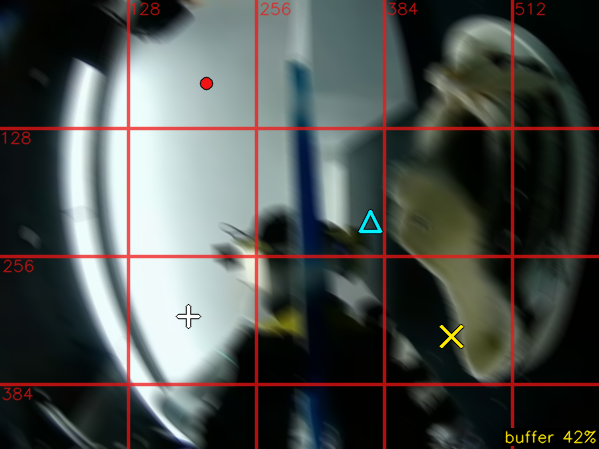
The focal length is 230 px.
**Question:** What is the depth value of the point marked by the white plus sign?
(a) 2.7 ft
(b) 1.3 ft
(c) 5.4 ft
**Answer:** (c)

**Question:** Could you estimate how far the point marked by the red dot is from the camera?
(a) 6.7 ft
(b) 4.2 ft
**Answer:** (b)

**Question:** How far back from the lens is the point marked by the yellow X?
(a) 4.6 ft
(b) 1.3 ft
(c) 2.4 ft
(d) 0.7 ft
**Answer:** (d)

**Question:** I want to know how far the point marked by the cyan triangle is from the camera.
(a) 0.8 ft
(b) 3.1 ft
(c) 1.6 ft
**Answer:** (c)

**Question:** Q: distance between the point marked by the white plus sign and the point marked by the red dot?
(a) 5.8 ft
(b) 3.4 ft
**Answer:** (a)

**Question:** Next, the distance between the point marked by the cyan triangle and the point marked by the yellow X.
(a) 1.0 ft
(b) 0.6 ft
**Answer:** (a)

